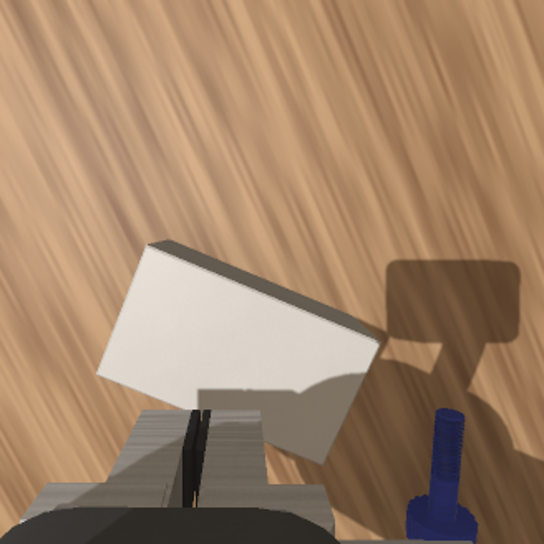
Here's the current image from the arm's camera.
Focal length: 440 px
- lateral delta fingertips to the bolt at (443, 488)
[A] right 10 cm
[B] left 10 cm
- A
- Measured only along the gripper's pointing direction, how far away from the fingertips is the box at (238, 347)?
[A] 6 cm
[B] 3 cm
- B
- How far is it, along the gripper's heading, from the fingertips to the bolt at (443, 488)?
[A] 13 cm
[B] 4 cm
[C] 5 cm
[D] 8 cm
- C
- What is the forward (approach-axis) distance from the jaw tips to pixel (125, 319)?
[A] 3 cm
[B] 6 cm
- A
- Within 0.93 cm, is the end effector aimed at the box at (238, 347)?
[A] Yes
[B] No
- B
- Check: pixel (125, 319) lies to the left of the end effector?
[A] No
[B] Yes
- B
- How far does the arm still need to advance before the fingertips are even with pixel (131, 146)?
[A] 5 cm
[B] 4 cm
[C] 11 cm
[D] 8 cm
- D
